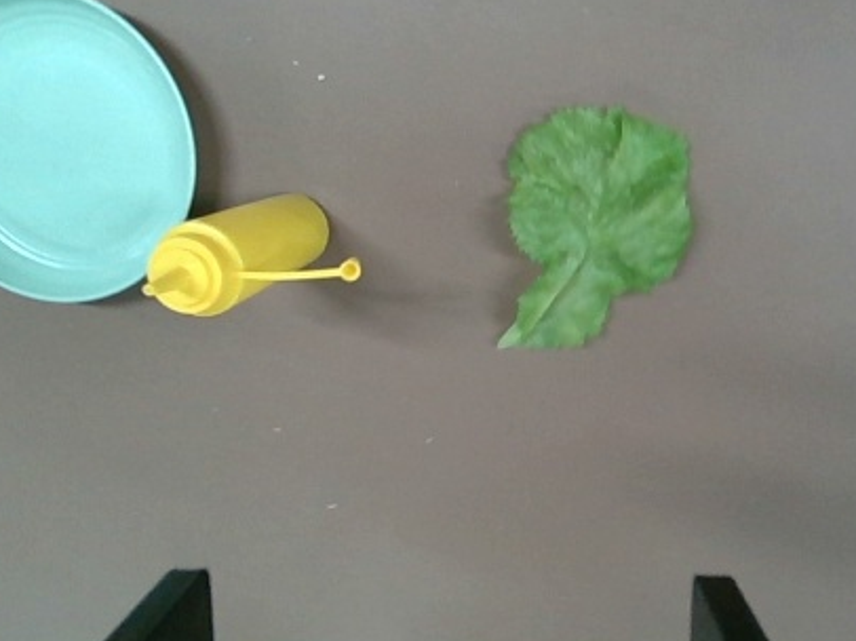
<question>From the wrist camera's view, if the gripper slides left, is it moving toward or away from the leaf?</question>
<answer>Away from.</answer>
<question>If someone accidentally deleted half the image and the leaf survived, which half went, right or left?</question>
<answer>Left.</answer>
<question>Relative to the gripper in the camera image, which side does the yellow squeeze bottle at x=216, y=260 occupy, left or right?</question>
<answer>Left.</answer>
